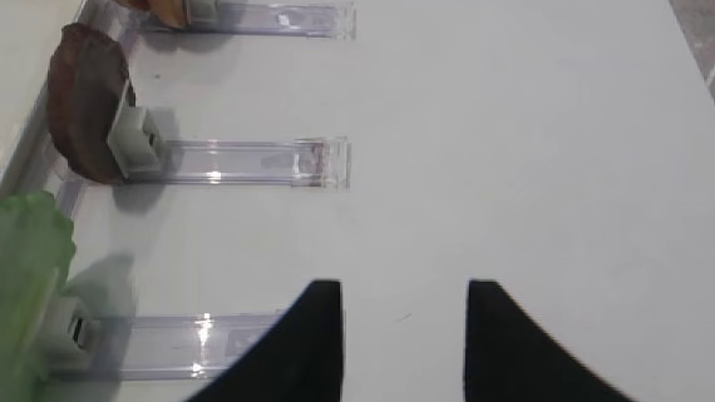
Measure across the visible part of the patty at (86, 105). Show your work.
Real size ≈ 7.3 cm
Edge pixels: (84, 177), (90, 27)
Apparent size = √((90 - 84)² + (177 - 27)²) = 150 px
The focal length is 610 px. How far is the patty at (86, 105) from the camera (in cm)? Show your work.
Depth = focal length · real size / apparent size = 610 · 7.3 / 150 = 29.7 cm
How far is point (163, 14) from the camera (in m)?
0.387
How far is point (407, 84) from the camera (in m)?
0.425
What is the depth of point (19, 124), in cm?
35.3
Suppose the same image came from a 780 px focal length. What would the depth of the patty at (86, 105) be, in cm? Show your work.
Depth = focal length · real size / apparent size = 780 · 7.3 / 150 = 38.0 cm
